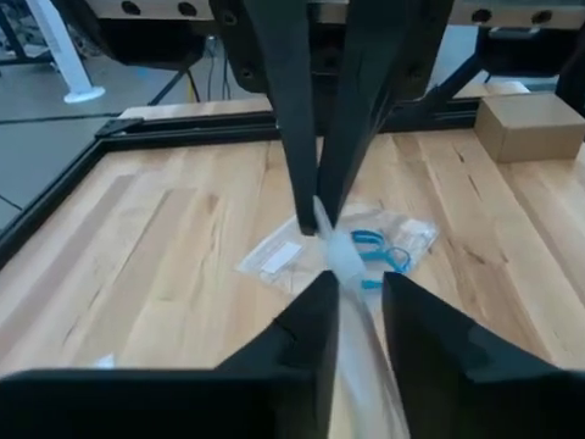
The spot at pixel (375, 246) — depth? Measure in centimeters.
Its depth is about 40.6 centimeters.
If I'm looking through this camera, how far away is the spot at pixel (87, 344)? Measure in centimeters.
Somewhere near 36.1 centimeters.
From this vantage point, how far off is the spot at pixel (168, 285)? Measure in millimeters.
It's 405 millimeters away.
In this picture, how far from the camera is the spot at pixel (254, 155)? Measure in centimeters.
It's about 59.9 centimeters away.
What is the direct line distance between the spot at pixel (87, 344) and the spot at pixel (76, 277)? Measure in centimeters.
I get 9.9 centimeters.
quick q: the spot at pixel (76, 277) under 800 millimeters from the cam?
yes
